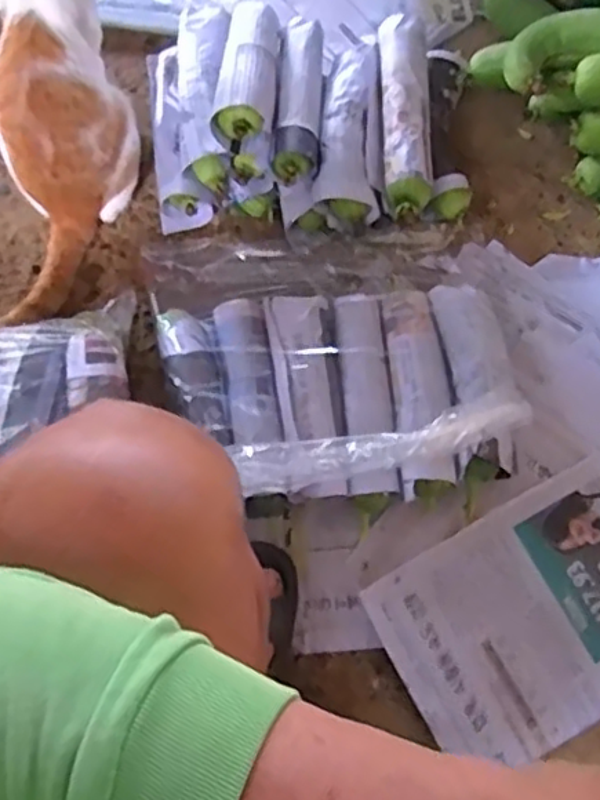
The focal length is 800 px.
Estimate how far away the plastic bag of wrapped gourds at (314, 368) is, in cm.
77.4
